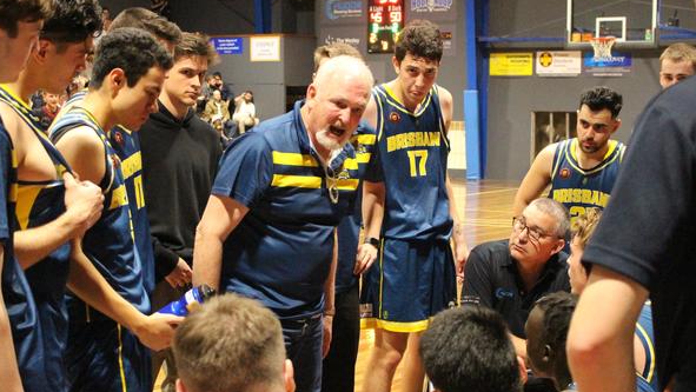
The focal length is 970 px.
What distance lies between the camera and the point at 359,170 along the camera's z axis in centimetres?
429

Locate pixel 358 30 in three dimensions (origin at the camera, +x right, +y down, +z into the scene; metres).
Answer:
(0.25, -3.84, 22.43)

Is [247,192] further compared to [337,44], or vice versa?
[337,44]

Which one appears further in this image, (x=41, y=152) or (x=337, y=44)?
(x=337, y=44)

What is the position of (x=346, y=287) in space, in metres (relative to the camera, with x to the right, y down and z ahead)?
(-0.01, 0.46, 4.83)

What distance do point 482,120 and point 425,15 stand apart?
2656 mm

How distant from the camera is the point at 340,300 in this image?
4.84 meters

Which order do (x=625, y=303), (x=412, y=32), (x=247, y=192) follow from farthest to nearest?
(x=412, y=32) > (x=247, y=192) > (x=625, y=303)

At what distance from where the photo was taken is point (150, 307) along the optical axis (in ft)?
11.0

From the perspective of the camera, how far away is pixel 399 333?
5.27 meters

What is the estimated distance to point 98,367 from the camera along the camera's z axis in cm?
315

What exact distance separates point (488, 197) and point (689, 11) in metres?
5.30

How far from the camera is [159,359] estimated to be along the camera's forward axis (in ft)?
14.9

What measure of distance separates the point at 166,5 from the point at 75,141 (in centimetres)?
2260

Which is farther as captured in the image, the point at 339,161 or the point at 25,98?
the point at 339,161

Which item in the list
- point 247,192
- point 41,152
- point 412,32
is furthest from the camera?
point 412,32

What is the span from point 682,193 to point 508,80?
19.7m

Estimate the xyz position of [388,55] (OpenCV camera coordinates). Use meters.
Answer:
(0.91, -3.17, 21.94)

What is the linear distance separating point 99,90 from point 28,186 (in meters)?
0.89

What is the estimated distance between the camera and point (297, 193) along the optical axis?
11.9 ft

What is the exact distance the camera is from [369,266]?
16.0 ft

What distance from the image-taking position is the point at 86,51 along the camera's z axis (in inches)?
117

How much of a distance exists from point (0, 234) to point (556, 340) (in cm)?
161
